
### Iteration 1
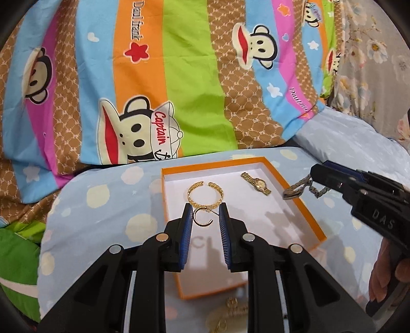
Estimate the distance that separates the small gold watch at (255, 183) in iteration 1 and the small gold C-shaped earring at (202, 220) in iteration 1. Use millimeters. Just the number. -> 121

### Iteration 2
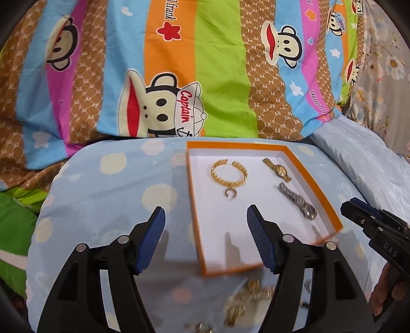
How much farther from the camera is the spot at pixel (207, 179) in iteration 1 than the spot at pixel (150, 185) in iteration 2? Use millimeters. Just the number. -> 70
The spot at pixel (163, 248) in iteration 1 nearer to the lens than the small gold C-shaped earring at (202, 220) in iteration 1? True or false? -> true
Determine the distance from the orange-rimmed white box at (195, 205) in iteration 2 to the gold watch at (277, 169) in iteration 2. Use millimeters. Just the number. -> 179
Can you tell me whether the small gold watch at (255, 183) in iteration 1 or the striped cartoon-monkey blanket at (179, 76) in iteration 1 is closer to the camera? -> small gold watch
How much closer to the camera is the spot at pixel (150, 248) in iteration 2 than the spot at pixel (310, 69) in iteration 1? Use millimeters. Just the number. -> 434
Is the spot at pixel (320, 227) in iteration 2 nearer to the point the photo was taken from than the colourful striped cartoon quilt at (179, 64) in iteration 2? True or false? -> true
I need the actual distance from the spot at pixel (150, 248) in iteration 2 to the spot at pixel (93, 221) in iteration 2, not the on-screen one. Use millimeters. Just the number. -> 139
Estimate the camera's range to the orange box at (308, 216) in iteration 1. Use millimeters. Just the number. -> 197
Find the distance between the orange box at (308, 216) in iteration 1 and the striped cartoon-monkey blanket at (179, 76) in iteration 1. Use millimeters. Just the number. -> 412
